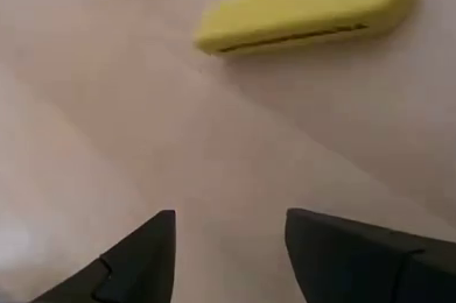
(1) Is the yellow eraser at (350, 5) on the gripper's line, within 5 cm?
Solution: no
